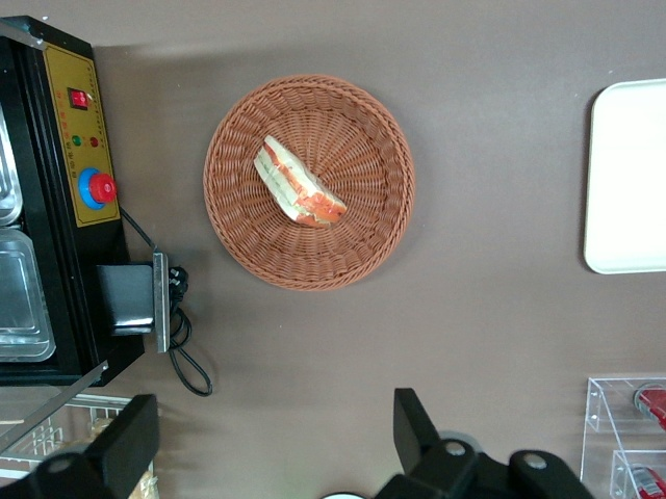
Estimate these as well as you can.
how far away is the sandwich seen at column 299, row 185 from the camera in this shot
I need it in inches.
Approximately 20.0 inches
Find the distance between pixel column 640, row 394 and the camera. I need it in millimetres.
Approximately 627 millimetres
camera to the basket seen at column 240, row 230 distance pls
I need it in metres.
Approximately 0.604 metres
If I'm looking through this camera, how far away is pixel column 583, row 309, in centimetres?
Approximately 61.4 centimetres
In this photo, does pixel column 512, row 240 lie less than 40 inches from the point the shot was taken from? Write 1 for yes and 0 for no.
1
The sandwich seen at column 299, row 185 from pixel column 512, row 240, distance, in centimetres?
Approximately 33.1 centimetres
